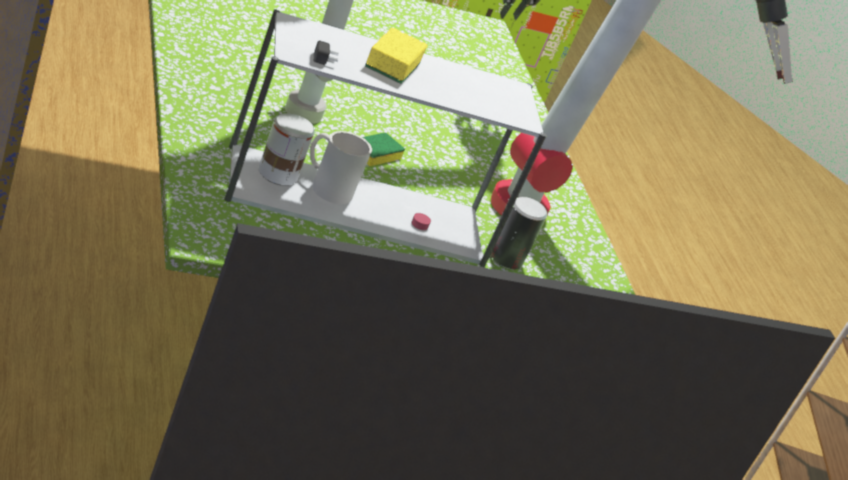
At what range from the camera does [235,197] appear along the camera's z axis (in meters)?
2.40

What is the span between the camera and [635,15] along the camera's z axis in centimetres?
248.6

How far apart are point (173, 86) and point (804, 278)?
245.5 centimetres

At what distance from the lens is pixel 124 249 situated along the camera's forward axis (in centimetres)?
330.4

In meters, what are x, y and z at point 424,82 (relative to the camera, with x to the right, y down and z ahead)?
(0.001, -0.267, 2.373)

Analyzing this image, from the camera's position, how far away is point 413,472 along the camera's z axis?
207.9 cm

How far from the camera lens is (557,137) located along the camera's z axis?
260.5 centimetres

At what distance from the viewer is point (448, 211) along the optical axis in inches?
102.92

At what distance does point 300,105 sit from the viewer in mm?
2690

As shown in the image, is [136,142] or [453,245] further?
[136,142]

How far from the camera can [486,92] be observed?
2426mm

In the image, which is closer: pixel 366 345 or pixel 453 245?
pixel 366 345

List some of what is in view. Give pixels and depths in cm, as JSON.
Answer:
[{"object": "cap", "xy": [421, 221], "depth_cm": 252.2}]

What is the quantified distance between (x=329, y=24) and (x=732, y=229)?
7.395 feet

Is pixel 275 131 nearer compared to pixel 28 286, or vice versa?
pixel 275 131

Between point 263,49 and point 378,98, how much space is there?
0.51 meters

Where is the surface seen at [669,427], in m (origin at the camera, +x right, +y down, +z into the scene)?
(0.373, 0.285, 2.125)

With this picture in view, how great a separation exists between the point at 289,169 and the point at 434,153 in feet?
1.39
